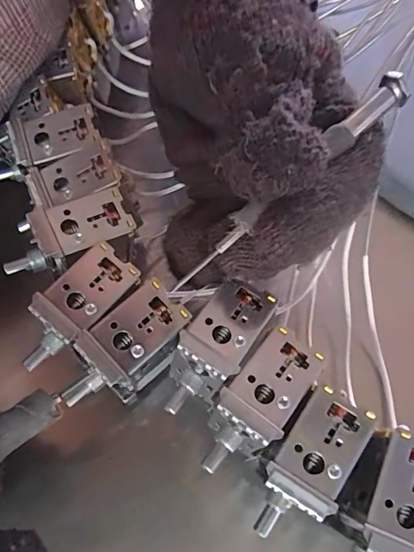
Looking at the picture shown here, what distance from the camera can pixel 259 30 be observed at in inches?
6.16

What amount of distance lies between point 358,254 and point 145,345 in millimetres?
118

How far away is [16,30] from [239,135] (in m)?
0.119

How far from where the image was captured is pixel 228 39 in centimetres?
15.9

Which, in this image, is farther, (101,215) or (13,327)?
(13,327)

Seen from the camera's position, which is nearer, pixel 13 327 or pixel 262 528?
pixel 262 528

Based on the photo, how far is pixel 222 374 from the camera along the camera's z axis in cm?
14.3

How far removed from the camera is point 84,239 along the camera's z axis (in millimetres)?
170

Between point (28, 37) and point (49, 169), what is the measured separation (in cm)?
5.9

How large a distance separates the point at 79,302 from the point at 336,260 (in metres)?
0.123

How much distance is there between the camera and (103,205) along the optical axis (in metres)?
0.179

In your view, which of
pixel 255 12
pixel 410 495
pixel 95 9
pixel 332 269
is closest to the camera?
pixel 410 495

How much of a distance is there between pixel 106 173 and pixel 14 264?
0.054m

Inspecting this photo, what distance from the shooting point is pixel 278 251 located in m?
0.136

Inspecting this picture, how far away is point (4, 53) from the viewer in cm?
18.8

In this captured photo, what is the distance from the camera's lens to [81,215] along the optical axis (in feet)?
0.574

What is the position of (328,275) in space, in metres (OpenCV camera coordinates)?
(0.057, 0.001, 0.215)

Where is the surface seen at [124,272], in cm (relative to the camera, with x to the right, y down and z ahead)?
(-3.1, -0.1, 16.4)

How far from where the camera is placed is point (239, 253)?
0.154m

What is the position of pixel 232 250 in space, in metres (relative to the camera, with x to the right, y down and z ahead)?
(0.008, -0.008, 0.154)

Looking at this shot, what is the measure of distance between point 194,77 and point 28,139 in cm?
7.8

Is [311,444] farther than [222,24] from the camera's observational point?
No

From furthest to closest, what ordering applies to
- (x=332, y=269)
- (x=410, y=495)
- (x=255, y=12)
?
(x=332, y=269)
(x=255, y=12)
(x=410, y=495)
